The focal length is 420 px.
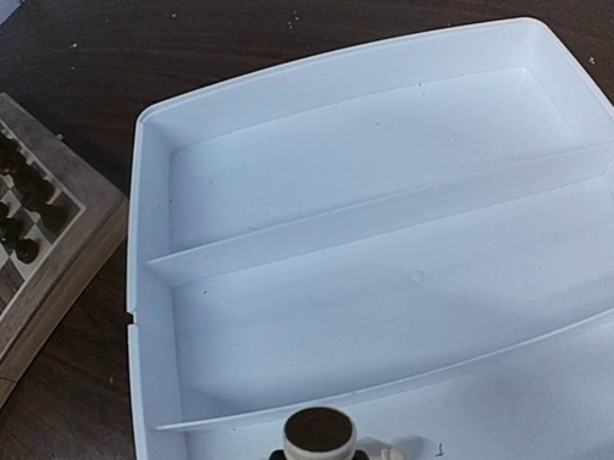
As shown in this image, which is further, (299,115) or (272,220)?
(299,115)

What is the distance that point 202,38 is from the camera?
0.34m

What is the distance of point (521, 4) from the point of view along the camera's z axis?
29.3cm

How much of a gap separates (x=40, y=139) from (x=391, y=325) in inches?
11.77

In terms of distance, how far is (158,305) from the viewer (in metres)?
0.20

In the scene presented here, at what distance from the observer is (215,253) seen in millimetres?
198

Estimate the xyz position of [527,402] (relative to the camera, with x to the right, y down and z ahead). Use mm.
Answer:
(99, 76, 157)

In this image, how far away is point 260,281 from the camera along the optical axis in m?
0.21

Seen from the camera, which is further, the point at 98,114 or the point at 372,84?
the point at 98,114

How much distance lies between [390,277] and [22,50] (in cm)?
57.9

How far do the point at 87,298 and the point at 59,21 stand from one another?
46.2 cm

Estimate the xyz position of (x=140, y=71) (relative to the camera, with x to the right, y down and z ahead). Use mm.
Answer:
(-149, -144, 336)

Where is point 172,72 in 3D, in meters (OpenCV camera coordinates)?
(-0.114, -0.134, 0.323)

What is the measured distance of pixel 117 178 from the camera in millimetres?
275

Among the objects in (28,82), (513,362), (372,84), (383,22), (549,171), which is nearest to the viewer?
(513,362)

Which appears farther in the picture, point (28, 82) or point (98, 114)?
point (28, 82)

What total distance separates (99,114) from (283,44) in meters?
0.17

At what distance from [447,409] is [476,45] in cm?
21.4

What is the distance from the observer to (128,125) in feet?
0.99

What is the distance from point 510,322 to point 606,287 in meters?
0.06

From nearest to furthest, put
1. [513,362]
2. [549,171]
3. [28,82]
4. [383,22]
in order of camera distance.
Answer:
[513,362] < [549,171] < [383,22] < [28,82]

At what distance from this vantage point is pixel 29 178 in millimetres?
229

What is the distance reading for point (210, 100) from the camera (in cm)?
24.1
